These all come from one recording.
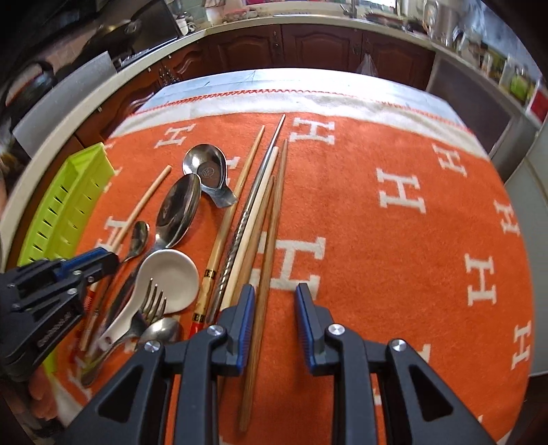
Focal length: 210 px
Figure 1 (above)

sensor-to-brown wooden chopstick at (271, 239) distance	14.3 cm
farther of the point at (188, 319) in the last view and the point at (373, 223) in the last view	the point at (373, 223) in the last view
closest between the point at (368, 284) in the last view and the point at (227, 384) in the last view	the point at (227, 384) in the last view
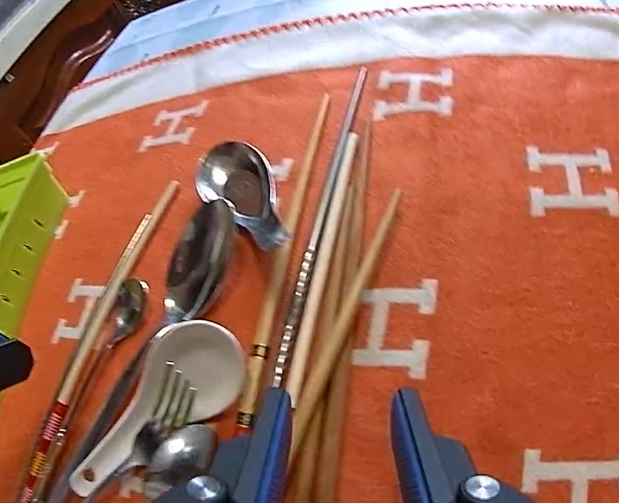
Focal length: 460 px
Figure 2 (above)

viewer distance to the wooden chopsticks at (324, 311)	19.6 cm
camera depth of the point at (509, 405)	15.3 cm
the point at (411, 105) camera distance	25.3 cm
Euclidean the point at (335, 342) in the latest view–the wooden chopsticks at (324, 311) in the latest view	1.7 cm
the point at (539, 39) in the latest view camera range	25.7 cm
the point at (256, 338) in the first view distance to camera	11.4 cm
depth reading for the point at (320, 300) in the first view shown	12.4 cm
